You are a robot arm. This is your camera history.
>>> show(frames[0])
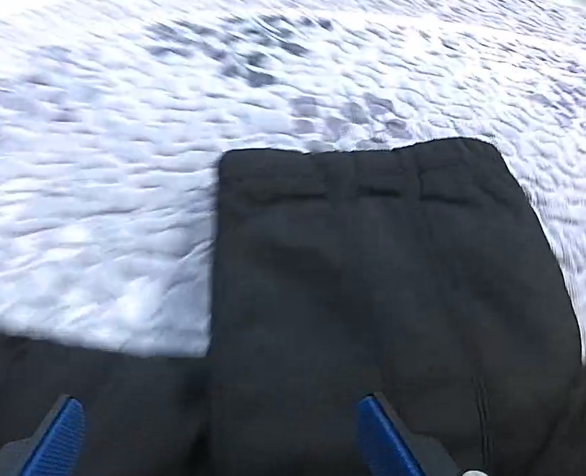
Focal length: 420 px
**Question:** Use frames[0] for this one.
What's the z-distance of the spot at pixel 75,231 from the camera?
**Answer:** 0.221 m

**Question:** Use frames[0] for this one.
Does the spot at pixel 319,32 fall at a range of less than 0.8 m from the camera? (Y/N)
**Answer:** Y

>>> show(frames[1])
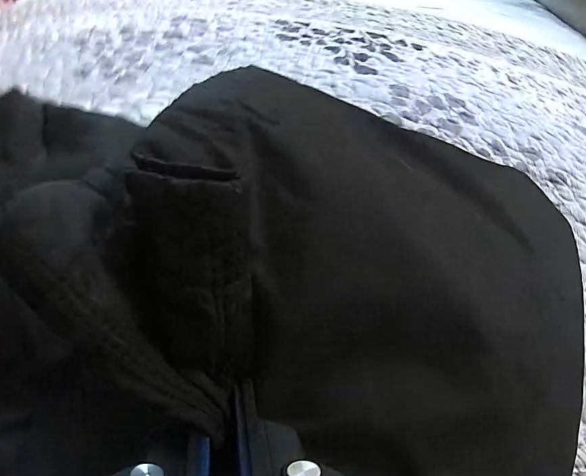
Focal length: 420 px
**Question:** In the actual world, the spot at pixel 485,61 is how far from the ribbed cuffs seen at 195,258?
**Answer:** 0.524 m

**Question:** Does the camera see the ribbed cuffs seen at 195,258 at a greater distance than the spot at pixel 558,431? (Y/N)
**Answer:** N

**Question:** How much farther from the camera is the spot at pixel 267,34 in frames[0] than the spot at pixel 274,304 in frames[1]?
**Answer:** 0.219 m

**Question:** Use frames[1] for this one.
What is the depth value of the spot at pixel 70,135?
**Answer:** 0.235 m

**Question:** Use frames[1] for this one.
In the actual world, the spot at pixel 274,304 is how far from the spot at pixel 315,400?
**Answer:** 0.036 m

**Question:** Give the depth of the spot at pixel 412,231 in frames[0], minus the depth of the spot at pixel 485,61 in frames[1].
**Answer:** -0.254 m

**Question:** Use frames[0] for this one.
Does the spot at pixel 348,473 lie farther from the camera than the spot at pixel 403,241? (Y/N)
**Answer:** N

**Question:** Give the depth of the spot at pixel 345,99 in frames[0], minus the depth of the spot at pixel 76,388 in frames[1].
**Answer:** 0.145 m

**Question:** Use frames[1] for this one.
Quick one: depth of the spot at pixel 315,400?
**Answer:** 0.132 m

